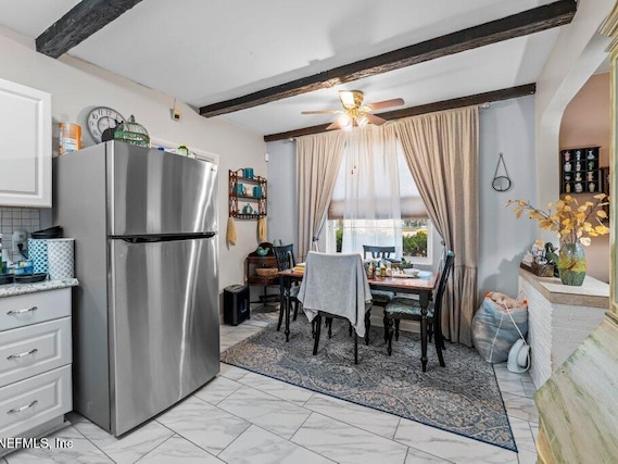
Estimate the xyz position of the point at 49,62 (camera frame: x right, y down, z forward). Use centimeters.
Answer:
(-197, -128, 223)

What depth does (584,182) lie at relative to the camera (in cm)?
286

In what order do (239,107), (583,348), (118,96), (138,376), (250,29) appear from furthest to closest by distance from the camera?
(239,107) → (118,96) → (250,29) → (138,376) → (583,348)

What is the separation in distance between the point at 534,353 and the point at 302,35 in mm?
3005

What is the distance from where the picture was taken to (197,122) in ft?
11.6

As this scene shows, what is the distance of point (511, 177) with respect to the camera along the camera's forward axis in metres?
3.24

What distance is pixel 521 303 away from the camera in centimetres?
278

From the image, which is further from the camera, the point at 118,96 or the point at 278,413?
the point at 118,96

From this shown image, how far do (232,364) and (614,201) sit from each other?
106 inches

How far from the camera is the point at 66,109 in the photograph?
7.62 feet

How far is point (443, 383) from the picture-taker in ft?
7.88

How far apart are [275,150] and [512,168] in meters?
3.05

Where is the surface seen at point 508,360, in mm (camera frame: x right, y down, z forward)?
(1680, 1081, 2631)

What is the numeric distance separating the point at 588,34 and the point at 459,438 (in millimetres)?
2385

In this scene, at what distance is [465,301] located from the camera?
3.27m

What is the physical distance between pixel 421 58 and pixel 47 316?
308 centimetres

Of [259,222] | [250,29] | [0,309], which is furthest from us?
[259,222]

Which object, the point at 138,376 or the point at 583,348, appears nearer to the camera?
the point at 583,348

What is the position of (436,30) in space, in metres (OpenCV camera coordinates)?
(0.91, -1.44, 2.21)

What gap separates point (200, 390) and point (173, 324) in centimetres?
63

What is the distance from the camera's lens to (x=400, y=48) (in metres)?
2.42

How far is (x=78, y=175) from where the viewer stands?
1.87 metres

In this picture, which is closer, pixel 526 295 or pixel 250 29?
pixel 250 29
